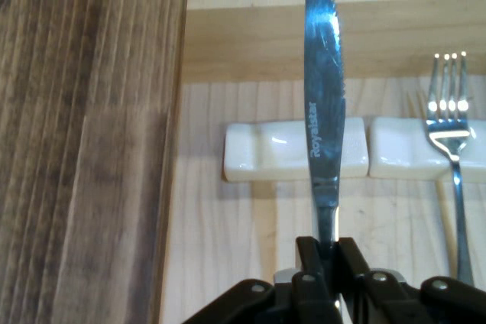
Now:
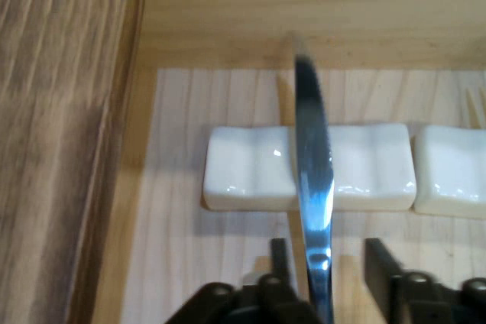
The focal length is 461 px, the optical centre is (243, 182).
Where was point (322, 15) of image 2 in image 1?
[300, 44]
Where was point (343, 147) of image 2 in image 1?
hidden
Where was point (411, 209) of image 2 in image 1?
[367, 175]
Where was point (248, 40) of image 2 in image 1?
[250, 62]
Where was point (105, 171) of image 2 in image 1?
[170, 150]
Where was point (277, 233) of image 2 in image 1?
[276, 196]
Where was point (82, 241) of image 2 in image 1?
[162, 189]
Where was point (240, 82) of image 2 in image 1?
[245, 91]
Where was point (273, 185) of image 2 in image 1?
[271, 162]
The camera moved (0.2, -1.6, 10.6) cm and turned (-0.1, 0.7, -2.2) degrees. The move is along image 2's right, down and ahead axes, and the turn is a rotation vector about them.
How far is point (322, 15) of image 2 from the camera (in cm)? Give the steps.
Same point in image 1: (300, 44)
Lens distortion: small
Corrected for the turn = (300, 44) rotated by (0.1, -0.7, 2.2) degrees = (300, 46)
Disparity in y = 46 - 15 = 31 px
Pixels from centre = 46 - 182 = -136 px
Depth = (focal length · move down - pixels from centre · move ahead) / disparity = (461 · (-1.6) - (-136) · 10.6) / 31 = (-737.6 - (-1441.6)) / 31 = 704 / 31 = 22.7 cm
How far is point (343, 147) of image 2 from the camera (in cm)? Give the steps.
Same point in image 1: hidden, so can't triangulate
Depth by eye ≈ 23.8 cm
